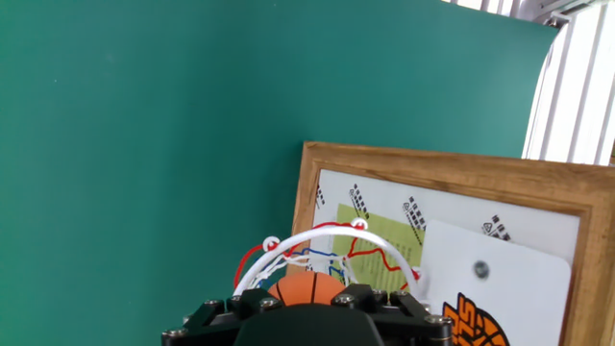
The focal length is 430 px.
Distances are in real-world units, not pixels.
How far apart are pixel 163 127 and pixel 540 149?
18.13 inches

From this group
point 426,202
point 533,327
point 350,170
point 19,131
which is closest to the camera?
point 533,327

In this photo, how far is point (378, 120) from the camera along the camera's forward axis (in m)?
0.528

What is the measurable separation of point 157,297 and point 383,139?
32.7 cm

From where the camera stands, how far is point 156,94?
488 mm

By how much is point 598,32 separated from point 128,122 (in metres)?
0.562

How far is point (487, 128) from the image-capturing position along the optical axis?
54.8cm

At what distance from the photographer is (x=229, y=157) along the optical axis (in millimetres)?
505

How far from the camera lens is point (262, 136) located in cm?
50.9

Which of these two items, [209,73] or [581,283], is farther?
[209,73]

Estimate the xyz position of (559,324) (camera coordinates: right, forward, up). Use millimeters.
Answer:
(140, 246, -82)

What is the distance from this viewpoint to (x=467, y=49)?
0.536m

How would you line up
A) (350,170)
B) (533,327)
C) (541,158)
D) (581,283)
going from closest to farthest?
(581,283) → (533,327) → (350,170) → (541,158)

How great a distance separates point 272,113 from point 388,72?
0.490 feet

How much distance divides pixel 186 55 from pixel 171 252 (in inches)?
8.88

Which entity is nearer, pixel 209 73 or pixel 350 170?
pixel 350 170

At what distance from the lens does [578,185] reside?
0.245 meters

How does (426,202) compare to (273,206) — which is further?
(273,206)

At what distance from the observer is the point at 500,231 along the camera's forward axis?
0.953 feet

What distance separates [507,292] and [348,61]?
0.330m

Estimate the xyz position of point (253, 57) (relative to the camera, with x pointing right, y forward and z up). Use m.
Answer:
(-0.067, 0.500, 0.140)

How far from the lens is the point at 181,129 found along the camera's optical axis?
495 mm

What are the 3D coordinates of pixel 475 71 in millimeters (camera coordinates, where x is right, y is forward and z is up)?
(203, 540, 133)
